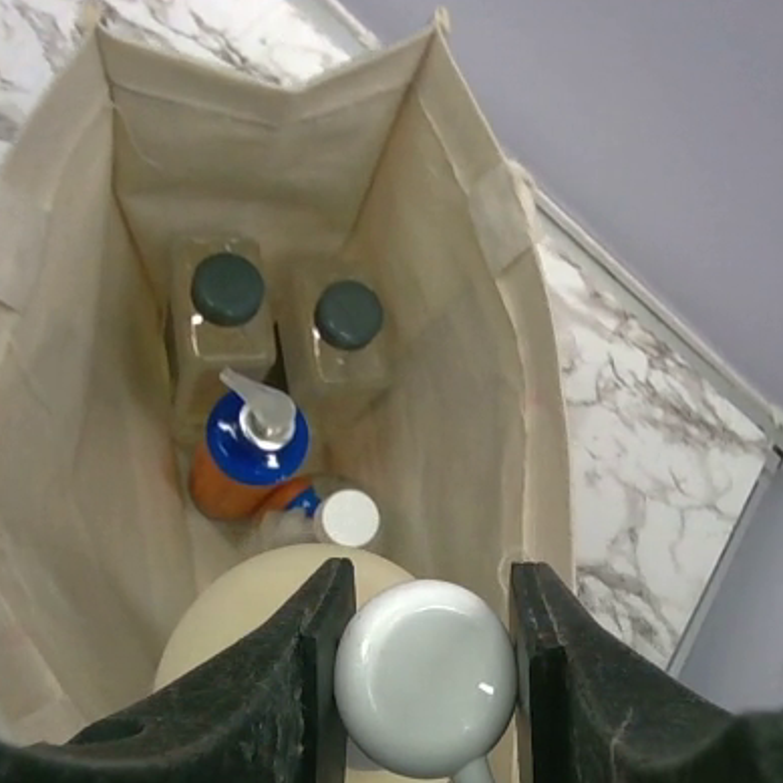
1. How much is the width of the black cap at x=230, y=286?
1.4 in
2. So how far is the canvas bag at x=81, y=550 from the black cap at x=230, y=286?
5.7 in
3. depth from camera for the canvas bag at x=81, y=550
13.7 in
